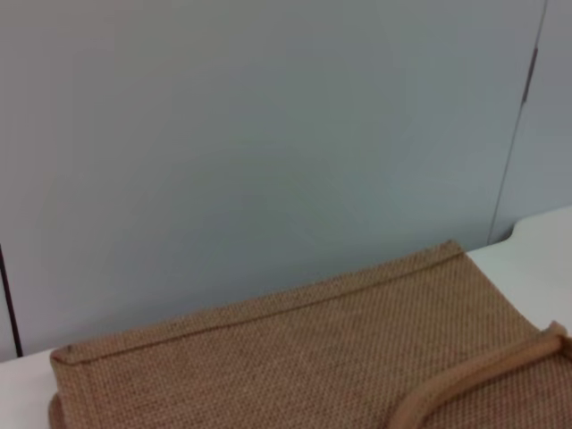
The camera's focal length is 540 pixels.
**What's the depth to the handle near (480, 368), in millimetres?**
341 mm.

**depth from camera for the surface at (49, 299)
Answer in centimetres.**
32.6 cm.

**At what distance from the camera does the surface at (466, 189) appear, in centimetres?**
46.1 cm.

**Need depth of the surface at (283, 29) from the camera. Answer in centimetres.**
32.6 cm.

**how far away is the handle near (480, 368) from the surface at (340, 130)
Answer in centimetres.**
17.8 cm.

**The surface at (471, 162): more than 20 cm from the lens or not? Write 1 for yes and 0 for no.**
1

